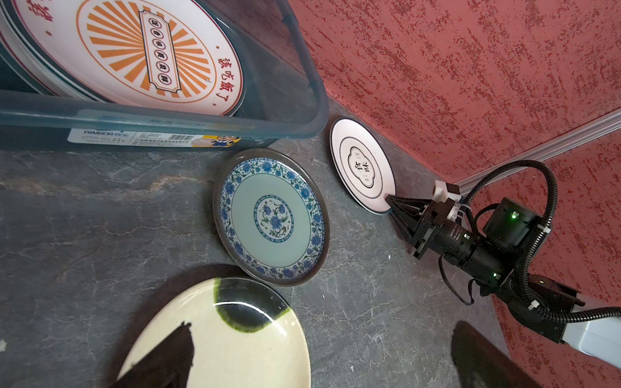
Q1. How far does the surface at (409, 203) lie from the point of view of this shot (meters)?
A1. Around 0.460 m.

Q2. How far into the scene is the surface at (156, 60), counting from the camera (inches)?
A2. I'd say 9.8 in.

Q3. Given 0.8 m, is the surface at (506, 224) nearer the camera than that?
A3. Yes

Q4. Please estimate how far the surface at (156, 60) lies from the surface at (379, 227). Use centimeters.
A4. Somewhere around 37.5 cm.

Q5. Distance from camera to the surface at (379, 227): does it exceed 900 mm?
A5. No

